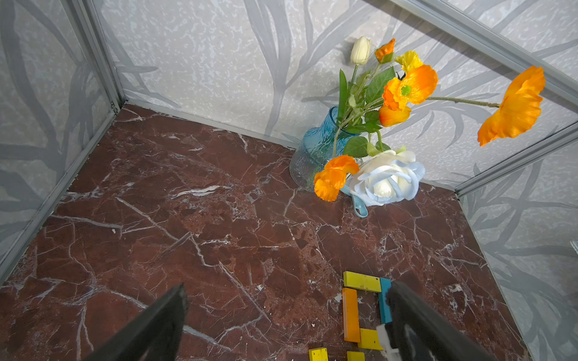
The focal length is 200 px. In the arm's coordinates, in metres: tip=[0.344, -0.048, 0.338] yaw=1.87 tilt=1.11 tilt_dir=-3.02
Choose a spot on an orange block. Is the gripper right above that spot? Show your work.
Orange block: at (352, 335)
Spot straight below the gripper: (223, 321)
Error right in the image ≈ 0.246 m
Error up in the image ≈ -0.019 m
Image right, in the arm's axes = (cos(yaw), sin(yaw)) = (cos(1.87), sin(1.87)) = (-0.295, 0.956)
Image up, in the arm's axes = (-sin(yaw), cos(yaw)) = (-0.956, -0.295)
Move = error right * image right + error up * image up = 0.246 * (-0.295, 0.956) + (-0.019) * (-0.956, -0.295) = (-0.054, 0.241) m
Target = tip + move = (0.344, -0.048) + (-0.054, 0.241) = (0.290, 0.193) m
Length of the move = sqrt((-0.054)^2 + 0.241^2) = 0.247 m
Lined up (within 0.02 m)? 0.247 >= 0.02, so no
